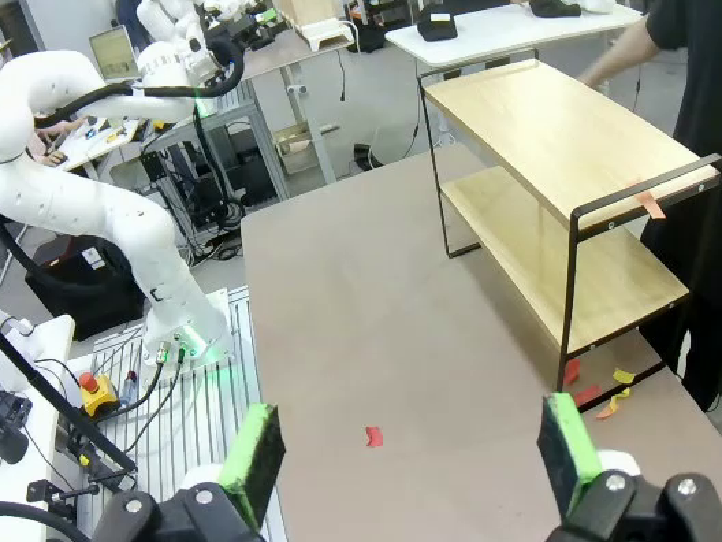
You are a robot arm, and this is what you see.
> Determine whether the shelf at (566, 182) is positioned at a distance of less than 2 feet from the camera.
yes
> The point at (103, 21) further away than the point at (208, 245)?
yes
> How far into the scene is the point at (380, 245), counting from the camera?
3.3 feet
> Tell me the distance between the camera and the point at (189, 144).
8.3 feet
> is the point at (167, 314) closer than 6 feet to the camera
yes
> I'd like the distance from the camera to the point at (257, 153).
8.9 feet
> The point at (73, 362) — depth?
3.9 feet
